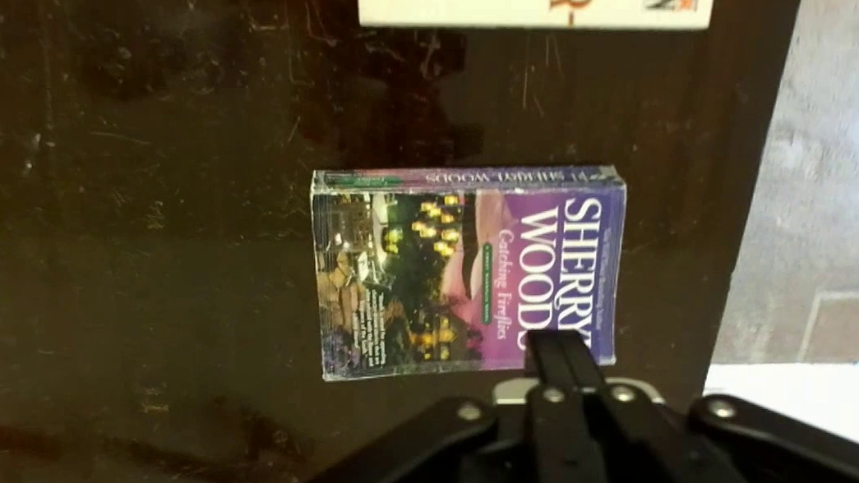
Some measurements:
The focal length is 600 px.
the book @ (468, 253) long side (inches):
6.8
the book @ (468, 253) grip opening (inches):
4.7
